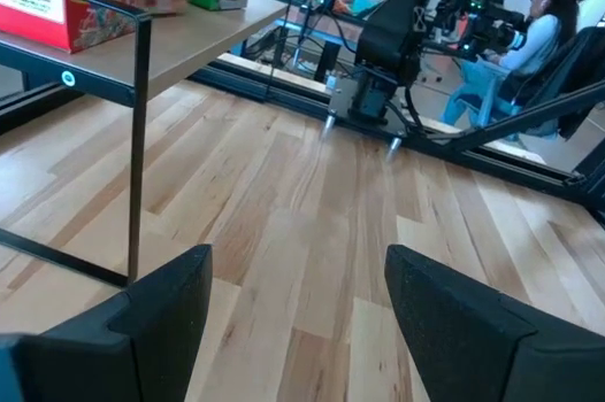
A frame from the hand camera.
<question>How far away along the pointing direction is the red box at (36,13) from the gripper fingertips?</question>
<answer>About 4.1 in.</answer>
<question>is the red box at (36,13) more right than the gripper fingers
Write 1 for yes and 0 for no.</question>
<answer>0</answer>
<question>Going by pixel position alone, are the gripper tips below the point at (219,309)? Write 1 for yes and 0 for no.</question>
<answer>0.</answer>
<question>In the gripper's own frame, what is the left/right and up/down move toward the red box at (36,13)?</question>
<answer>4.9 in to the left, 3.1 in up.</answer>
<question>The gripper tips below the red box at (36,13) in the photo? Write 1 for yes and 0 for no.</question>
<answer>1.</answer>
